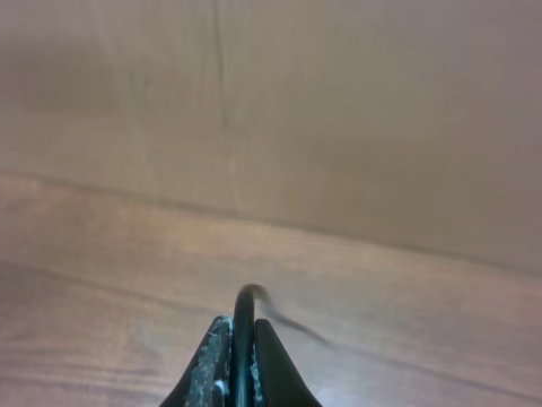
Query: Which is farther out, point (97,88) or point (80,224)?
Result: Point (80,224).
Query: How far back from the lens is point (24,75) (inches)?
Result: Approx. 19 inches.
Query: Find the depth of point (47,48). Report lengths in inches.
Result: Approx. 17 inches.
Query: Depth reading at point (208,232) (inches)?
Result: Approx. 23 inches.
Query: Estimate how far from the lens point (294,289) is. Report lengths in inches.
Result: Approx. 20 inches.
